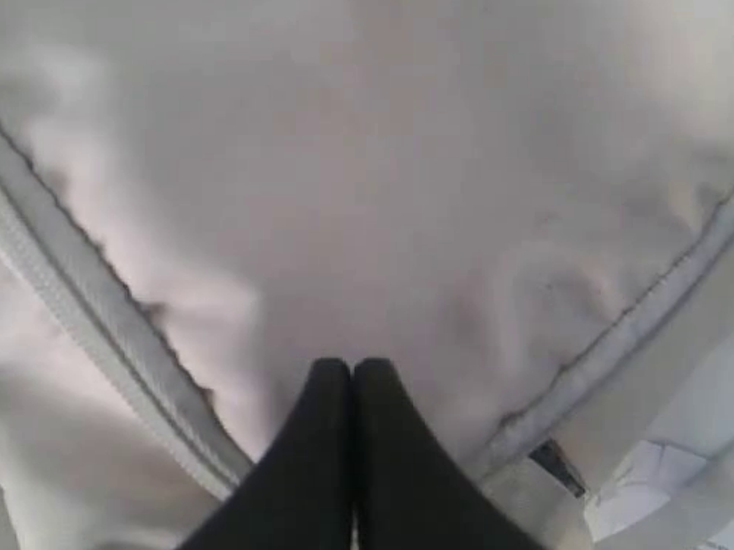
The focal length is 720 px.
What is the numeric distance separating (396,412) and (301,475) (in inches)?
0.75

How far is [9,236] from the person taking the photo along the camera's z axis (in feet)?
0.40

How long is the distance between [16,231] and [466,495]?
88 millimetres

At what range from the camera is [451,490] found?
0.265 feet

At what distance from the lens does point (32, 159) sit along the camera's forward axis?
0.13 meters

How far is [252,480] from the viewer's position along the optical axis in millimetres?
83

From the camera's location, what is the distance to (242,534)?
2.84 inches

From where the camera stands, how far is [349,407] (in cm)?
10.0

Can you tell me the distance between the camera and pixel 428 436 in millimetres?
93

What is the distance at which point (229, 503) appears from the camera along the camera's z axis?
0.08 meters

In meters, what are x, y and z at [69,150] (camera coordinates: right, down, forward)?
(-0.054, -0.023, 0.128)

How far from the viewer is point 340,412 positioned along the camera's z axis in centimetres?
9.8

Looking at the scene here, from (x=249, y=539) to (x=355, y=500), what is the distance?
3.0 cm

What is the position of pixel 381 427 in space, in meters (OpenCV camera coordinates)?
(0.002, 0.019, 0.094)

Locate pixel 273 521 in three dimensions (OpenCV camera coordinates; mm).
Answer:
(-9, 24, 74)

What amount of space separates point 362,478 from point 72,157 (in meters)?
0.08
